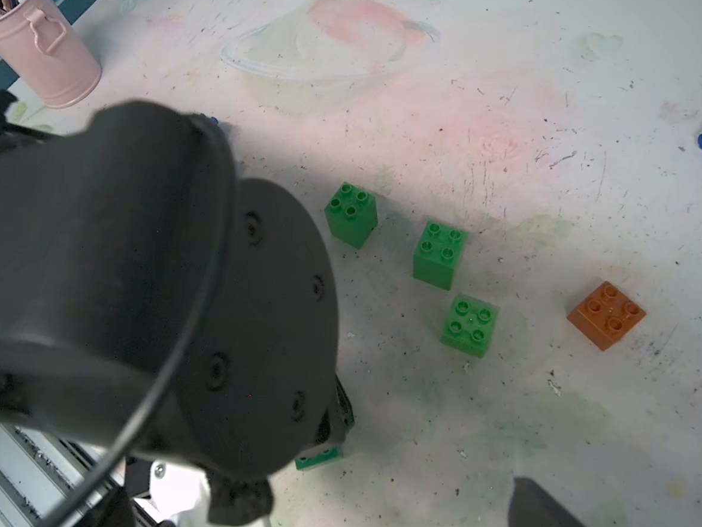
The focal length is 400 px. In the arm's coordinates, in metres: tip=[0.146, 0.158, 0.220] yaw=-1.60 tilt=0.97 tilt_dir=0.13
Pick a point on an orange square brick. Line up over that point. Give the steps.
Orange square brick: at (606, 313)
Where the gripper would land: (381, 499)
Offset right in the picture ~ 0.163 m
Offset up in the picture ~ 0.108 m
Picture right, in the arm's axes = (cos(yaw), sin(yaw)) = (cos(-1.60), sin(-1.60)) = (-0.029, -1.000)
Picture up, in the arm's axes = (-sin(yaw), cos(yaw)) = (1.000, -0.029)
Move = offset right * picture right + offset up * picture up = 0.163 * (-0.029, -1.000) + 0.108 * (1.000, -0.029) = (0.103, -0.166) m
Target = tip + move = (0.146, 0.158) + (0.103, -0.166) = (0.249, -0.008) m
Distance to move = sqrt(0.103**2 + (-0.166)**2) = 0.195 m
Lined up before moving (within 0.02 m)? 0.195 >= 0.02, so no
